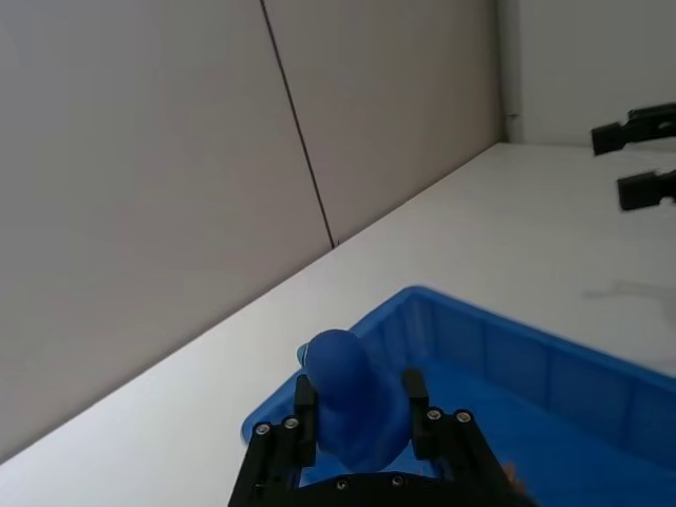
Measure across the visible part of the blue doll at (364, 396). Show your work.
Actual size ≈ 3.3 cm
Opposite edges: (319, 411), (401, 385)
Size in pixels = sqrt((401 - 319)^2 + (411 - 385)^2) = 86 px
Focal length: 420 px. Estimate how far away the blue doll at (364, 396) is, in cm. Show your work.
Depth = focal length * actual size / size in pixels = 420 * 3.3 / 86 = 16.1 cm
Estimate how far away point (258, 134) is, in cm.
46.9
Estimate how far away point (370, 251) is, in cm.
54.0
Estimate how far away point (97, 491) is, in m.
0.316
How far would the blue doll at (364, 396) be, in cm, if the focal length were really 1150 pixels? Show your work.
Depth = focal length * actual size / size in pixels = 1150 * 3.3 / 86 = 44.1 cm
